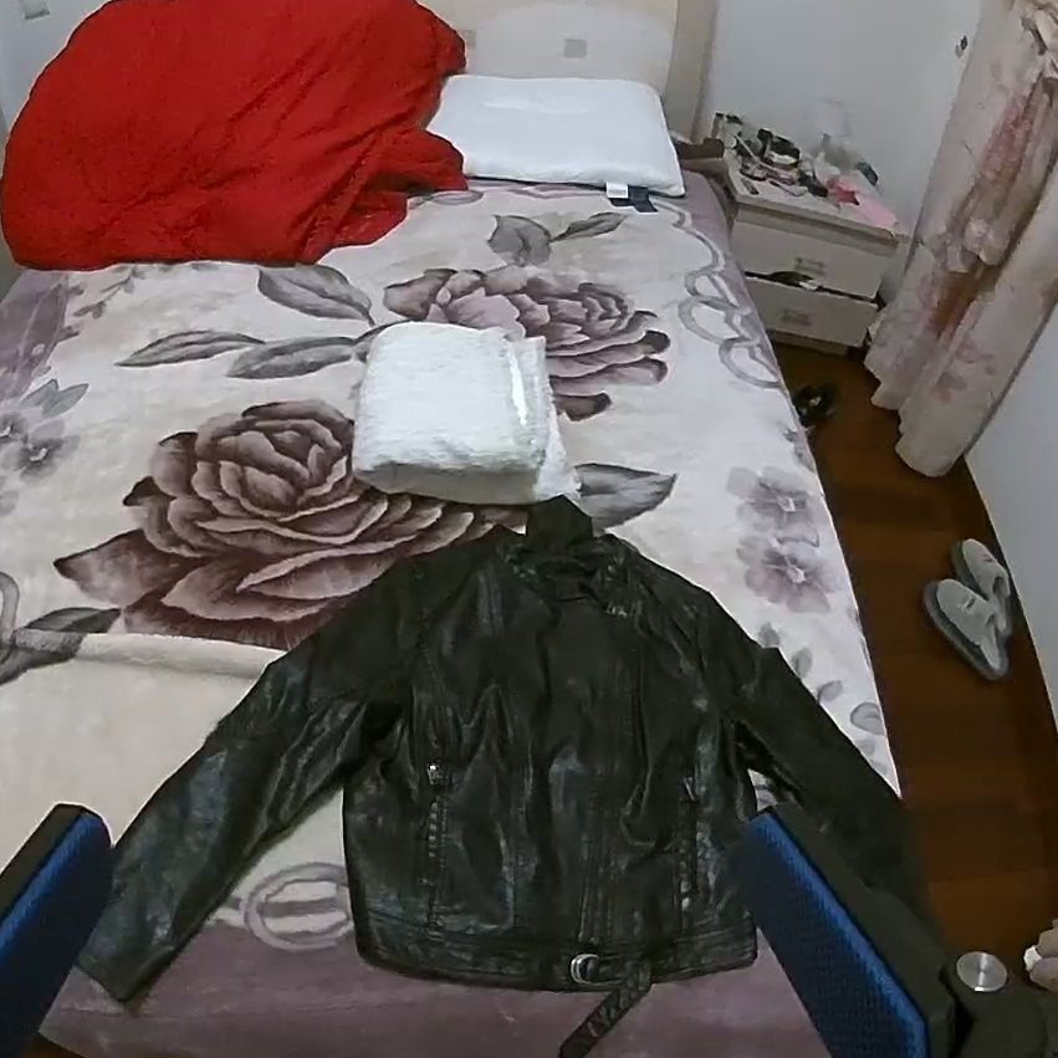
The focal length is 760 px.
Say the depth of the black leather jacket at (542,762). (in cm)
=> It's about 70.0 centimeters away.
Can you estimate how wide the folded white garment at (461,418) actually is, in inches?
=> Something like 9.7 inches.
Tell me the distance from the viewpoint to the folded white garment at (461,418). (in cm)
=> 87.3 centimeters from the camera.
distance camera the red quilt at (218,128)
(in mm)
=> That's 1169 millimeters.
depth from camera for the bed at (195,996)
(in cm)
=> That's 59.8 centimeters.
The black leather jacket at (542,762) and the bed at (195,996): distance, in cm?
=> Roughly 39.4 centimeters.
